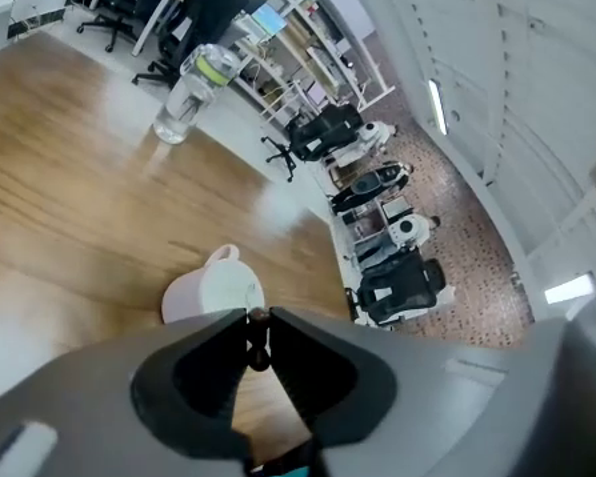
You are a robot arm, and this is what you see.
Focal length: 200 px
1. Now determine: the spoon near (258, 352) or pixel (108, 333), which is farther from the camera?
pixel (108, 333)
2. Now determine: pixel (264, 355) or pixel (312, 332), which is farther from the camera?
pixel (264, 355)
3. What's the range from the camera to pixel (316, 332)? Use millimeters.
~77 mm
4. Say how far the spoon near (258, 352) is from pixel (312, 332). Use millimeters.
~43 mm
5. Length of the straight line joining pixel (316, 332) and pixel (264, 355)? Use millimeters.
~43 mm
